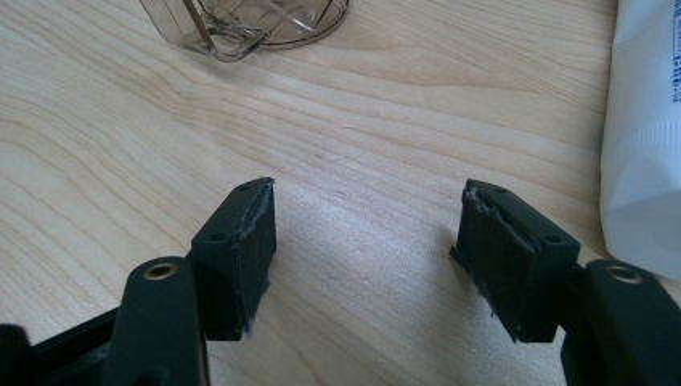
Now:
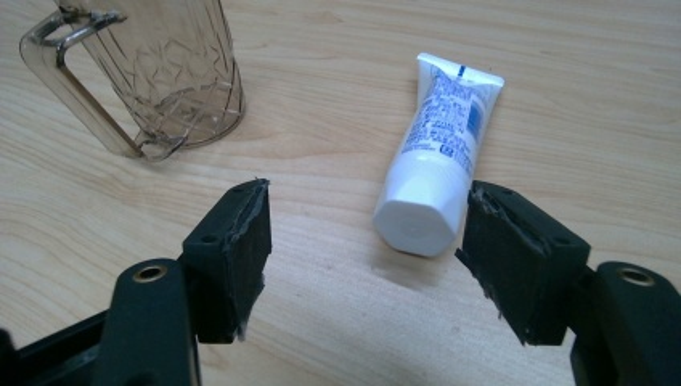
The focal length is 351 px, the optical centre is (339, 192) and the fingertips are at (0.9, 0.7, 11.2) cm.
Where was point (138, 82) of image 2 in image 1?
out of view
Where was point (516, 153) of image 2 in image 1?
out of view
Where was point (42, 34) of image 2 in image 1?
out of view
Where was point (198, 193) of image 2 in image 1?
[286, 120]
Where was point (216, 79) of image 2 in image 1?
out of view
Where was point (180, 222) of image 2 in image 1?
[260, 161]
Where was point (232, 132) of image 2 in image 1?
[331, 34]
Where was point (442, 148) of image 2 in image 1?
out of view
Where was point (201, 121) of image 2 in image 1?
[293, 12]
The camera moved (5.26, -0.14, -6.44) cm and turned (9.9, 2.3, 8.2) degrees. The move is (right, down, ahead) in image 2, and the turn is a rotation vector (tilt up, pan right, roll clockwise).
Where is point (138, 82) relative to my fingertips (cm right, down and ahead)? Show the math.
Match in image 1: out of view, so can't triangulate
Depth ~ 18.1 cm
Right of the camera = (x - centre x) * depth / focal length = (138 - 339) * 18.1 / 351 = -10.4 cm
Down from the camera = (y - centre y) * depth / focal length = (82 - 192) * 18.1 / 351 = -5.7 cm
Offset = (right, down, depth) - fingertips = (-10.4, -5.7, 18.1) - (0.9, 0.7, 11.2) = (-11.3, -6.4, 6.9) cm
Between the fingers? no
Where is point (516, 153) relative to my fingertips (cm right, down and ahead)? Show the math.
Match in image 1: out of view, so can't triangulate
Depth ~ 20.8 cm
Right of the camera = (x - centre x) * depth / focal length = (516 - 339) * 20.8 / 351 = 10.5 cm
Down from the camera = (y - centre y) * depth / focal length = (153 - 192) * 20.8 / 351 = -2.3 cm
Offset = (right, down, depth) - fingertips = (10.5, -2.3, 20.8) - (0.9, 0.7, 11.2) = (9.6, -3.0, 9.6) cm
Between the fingers? no
